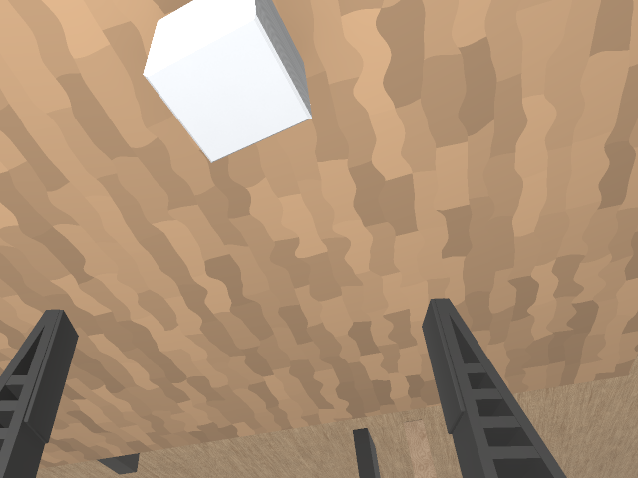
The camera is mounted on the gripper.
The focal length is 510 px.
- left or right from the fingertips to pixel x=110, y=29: left
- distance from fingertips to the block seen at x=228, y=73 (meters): 0.107
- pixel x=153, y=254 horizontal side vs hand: left
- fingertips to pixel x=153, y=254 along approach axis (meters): 0.154
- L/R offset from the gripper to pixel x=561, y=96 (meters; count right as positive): 0.161
